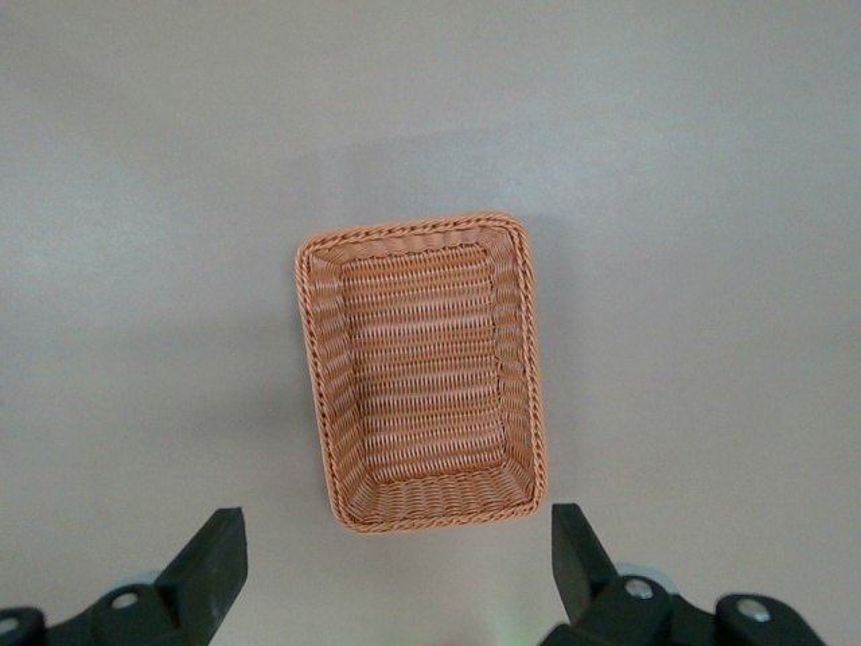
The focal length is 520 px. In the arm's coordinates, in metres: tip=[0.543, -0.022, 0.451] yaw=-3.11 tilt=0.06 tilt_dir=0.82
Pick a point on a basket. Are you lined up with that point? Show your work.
Basket: pixel (420, 308)
Going straight down, the gripper lands at: (436, 317)
Offset right in the picture ≈ -0.018 m
Offset up in the picture ≈ 0.011 m
Picture right, in the arm's axes = (cos(yaw), sin(yaw)) = (cos(-3.11), sin(-3.11)) = (-1.000, -0.032)
Picture up, in the arm's axes = (-sin(yaw), cos(yaw)) = (0.032, -1.000)
Move = offset right × picture right + offset up × picture up = -0.018 × (-1.000, -0.032) + 0.011 × (0.032, -1.000) = (0.018, -0.010) m
New position = tip + move = (0.543, -0.022) + (0.018, -0.010) = (0.561, -0.032) m
Length of the move = √(0.018² + (-0.010)²) = 0.021 m
Lined up (within 0.02 m)? 0.021 ≥ 0.02, so no
